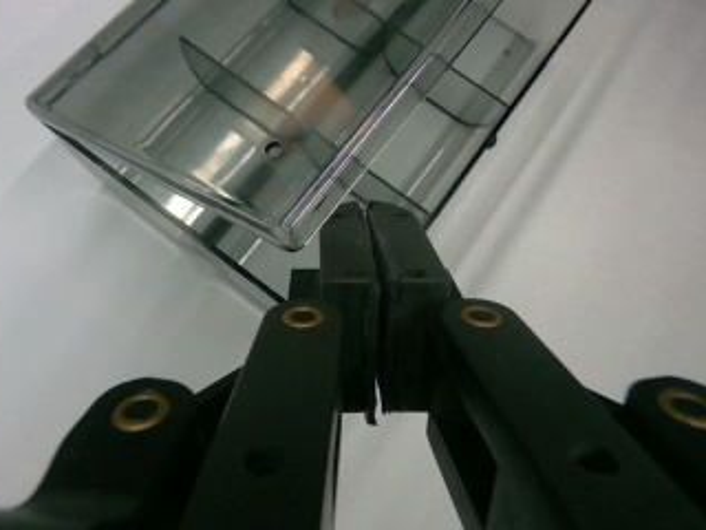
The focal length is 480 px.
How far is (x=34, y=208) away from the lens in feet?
0.609

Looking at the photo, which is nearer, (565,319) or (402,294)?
(402,294)

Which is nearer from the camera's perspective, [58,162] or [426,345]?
[426,345]

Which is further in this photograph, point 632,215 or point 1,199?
point 632,215

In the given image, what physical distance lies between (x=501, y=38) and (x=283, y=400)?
0.758ft

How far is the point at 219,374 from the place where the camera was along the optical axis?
0.180 metres

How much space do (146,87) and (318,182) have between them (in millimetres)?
78

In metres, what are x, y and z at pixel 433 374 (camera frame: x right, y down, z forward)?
(0.014, 0.019, 0.086)

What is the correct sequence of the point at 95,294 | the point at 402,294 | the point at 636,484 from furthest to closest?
the point at 95,294 > the point at 402,294 > the point at 636,484

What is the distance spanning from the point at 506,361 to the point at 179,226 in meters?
0.154

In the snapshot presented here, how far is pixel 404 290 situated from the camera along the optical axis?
0.085 metres

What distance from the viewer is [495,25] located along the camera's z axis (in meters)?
0.237

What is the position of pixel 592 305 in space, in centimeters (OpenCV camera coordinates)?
(10.0, 1.7, 20.6)

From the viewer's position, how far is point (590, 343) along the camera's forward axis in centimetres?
20.2

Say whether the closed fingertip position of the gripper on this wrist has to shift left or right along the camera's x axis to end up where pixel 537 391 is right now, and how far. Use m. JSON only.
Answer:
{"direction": "right", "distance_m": 0.020}

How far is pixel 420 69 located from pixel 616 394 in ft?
0.534

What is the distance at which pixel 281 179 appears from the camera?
0.200m

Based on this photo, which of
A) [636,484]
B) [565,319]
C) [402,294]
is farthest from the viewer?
[565,319]

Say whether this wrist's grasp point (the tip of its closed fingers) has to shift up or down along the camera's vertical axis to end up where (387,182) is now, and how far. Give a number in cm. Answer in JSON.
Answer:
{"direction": "up", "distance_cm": 3.7}

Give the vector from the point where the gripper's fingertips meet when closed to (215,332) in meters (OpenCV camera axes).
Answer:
(-0.058, 0.024, 0.071)

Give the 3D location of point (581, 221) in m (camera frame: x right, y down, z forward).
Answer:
(0.100, -0.019, 0.216)

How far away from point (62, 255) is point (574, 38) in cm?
25.6

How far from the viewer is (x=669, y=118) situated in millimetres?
236

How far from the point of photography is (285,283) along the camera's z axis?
7.57 inches

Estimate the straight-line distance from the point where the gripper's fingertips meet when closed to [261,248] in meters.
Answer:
0.091

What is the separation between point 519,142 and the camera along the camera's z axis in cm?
22.2

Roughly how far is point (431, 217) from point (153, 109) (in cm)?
12.5
